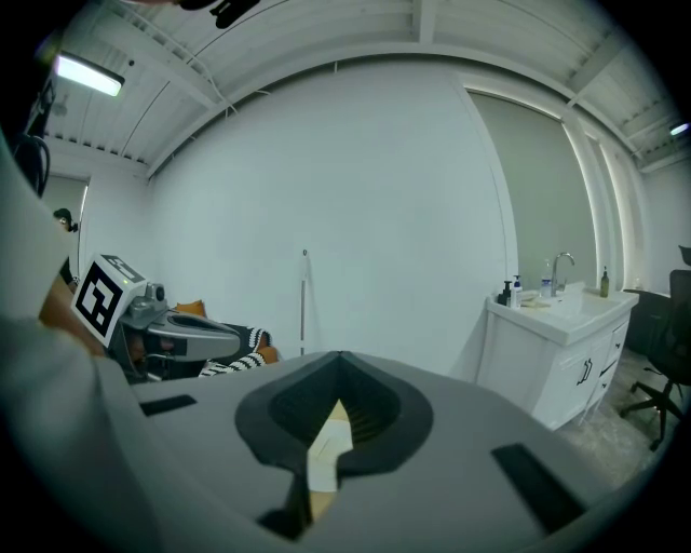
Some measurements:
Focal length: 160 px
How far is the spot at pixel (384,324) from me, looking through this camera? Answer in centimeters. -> about 82.4 cm
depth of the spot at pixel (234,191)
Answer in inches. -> about 39.7 in
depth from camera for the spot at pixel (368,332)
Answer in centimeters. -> about 84.4 cm
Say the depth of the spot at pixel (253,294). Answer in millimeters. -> about 1001 mm
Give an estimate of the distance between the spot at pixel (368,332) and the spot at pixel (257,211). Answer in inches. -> about 40.1 in
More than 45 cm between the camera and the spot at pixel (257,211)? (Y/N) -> Y
